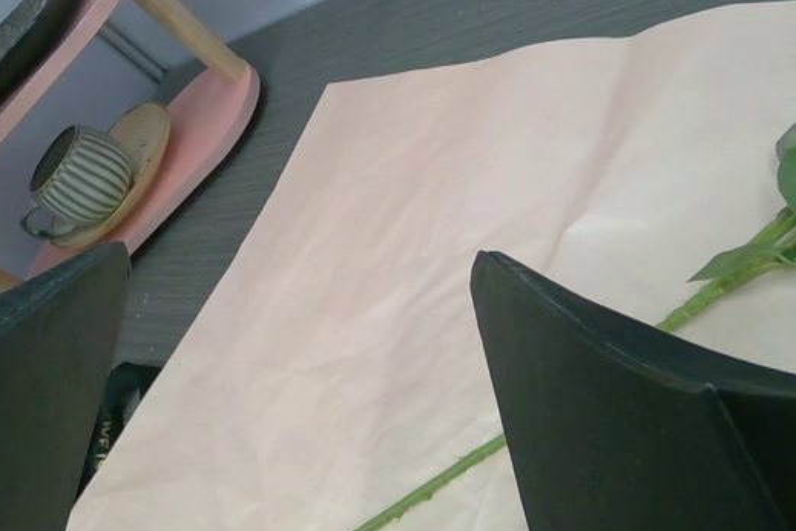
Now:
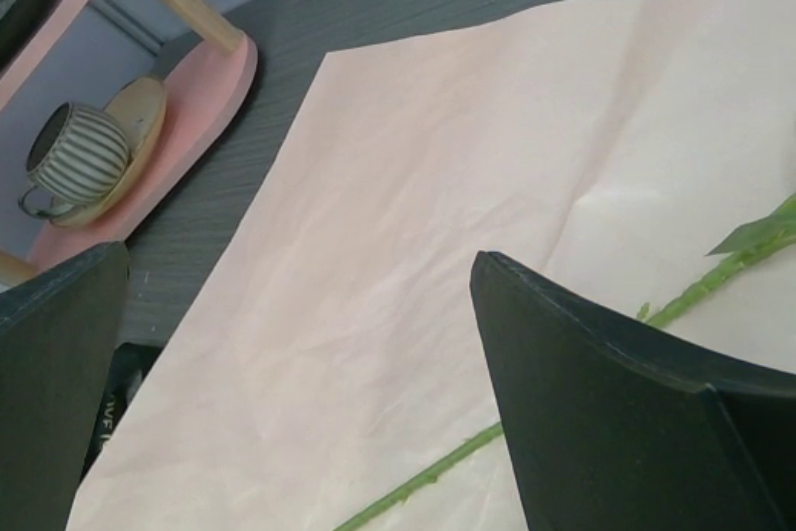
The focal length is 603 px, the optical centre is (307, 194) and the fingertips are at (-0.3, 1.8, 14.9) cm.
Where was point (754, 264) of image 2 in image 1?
[732, 290]
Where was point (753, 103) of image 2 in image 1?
[731, 140]
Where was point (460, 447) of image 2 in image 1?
[454, 465]
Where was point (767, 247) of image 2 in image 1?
[744, 275]
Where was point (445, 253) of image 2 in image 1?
[441, 278]
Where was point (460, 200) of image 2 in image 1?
[456, 227]
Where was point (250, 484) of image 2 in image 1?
[246, 502]
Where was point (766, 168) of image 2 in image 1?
[743, 200]
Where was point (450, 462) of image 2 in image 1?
[444, 480]
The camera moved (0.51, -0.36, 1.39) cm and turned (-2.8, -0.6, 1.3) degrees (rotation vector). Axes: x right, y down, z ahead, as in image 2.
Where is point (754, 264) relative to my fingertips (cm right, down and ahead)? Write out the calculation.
Match in image 1: (732, 290)
Lens distortion: small
Without the rotation = (732, 290) rotated by (2.8, 0.6, -1.3) degrees = (741, 251)
Disparity in x = 741 - 754 = -13 px
Pixels from centre = 741 - 307 = 434 px
Depth = (focal length * move right - pixels from centre * move ahead) / disparity = (603 * 0.51 - 434 * 1.39) / (-13) = (307.53 - 603.26) / (-13) = -295.73 / (-13) = 22.7 cm
Right of the camera: about 17.1 cm
Down from the camera: about 2.7 cm
From the fingertips = (right, down, depth) - fingertips = (17.1, 2.7, 22.7) - (-0.3, 1.8, 14.9) = (17.4, 0.9, 7.8) cm
Between the fingers? no
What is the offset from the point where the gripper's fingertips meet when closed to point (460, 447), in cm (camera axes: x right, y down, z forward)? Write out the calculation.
Match in image 1: (454, 465)
Lens distortion: small
Without the rotation = (454, 465) rotated by (2.8, 0.6, -1.3) degrees = (463, 428)
Disparity in y = 428 - 447 = -19 px
Pixels from centre = 428 - 194 = 234 px
Depth = (focal length * move down - pixels from centre * move ahead) / disparity = (603 * (-0.36) - 234 * 1.39) / (-19) = (-217.08 - 325.26) / (-19) = -542.34 / (-19) = 28.5 cm
Right of the camera: about 7.3 cm
Down from the camera: about 12.1 cm
From the fingertips = (right, down, depth) - fingertips = (7.3, 12.1, 28.5) - (-0.3, 1.8, 14.9) = (7.6, 10.3, 13.6) cm
Between the fingers? no
